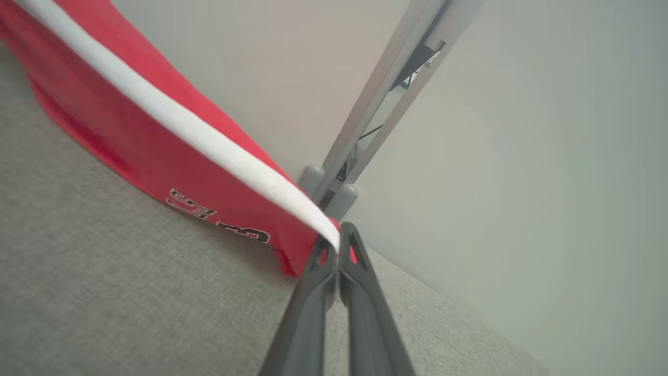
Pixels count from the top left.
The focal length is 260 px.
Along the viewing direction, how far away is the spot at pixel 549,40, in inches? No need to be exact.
11 in.
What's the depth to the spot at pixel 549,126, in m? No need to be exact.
0.32 m.
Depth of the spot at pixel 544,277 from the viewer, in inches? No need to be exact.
17 in.
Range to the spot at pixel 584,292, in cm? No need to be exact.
42 cm.
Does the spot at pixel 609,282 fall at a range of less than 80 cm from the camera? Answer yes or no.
Yes.
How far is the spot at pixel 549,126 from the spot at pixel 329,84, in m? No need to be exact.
0.30 m.
